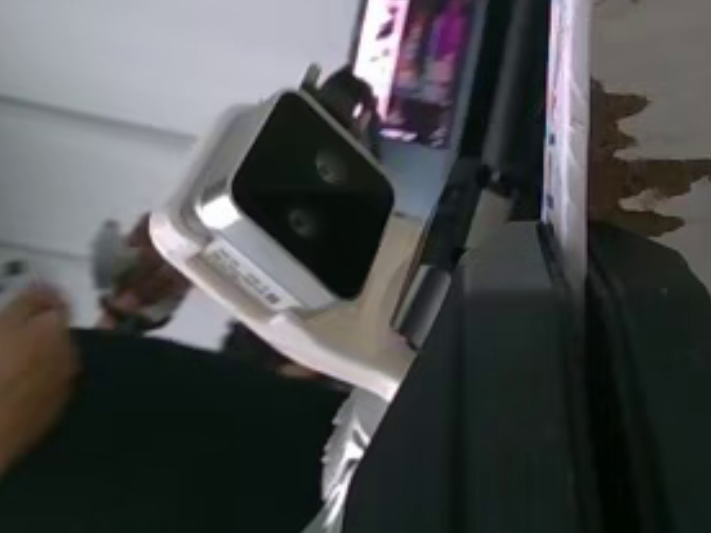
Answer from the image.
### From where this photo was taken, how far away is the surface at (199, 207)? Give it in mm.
232 mm

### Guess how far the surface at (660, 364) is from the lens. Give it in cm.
7.1 cm

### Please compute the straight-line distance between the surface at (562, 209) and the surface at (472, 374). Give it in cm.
2.5 cm

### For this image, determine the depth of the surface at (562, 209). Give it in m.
0.090 m

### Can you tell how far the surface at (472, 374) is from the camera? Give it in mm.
72 mm

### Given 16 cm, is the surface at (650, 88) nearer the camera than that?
yes

